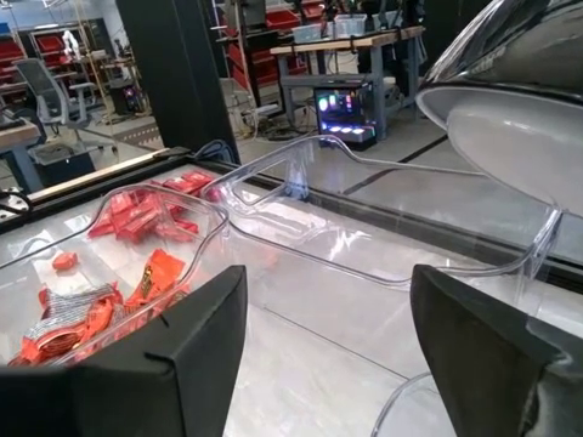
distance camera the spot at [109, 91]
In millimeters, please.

~4371 mm

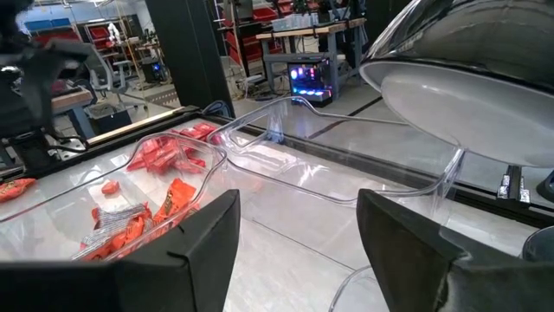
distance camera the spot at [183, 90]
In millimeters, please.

~3169 mm

